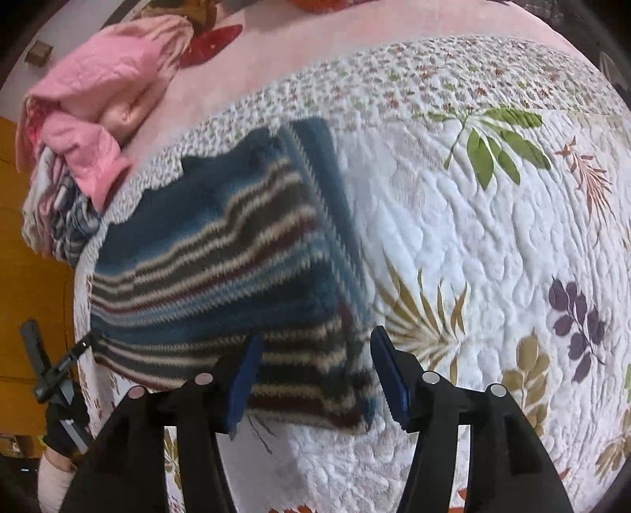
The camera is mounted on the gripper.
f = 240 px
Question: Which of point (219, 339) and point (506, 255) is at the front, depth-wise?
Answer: Point (506, 255)

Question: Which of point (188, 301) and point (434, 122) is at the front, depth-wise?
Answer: Point (434, 122)

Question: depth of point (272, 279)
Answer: ~16.8 centimetres

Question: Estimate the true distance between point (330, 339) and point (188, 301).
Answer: ~13.9 centimetres

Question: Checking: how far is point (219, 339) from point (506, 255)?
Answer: ~23.2 centimetres

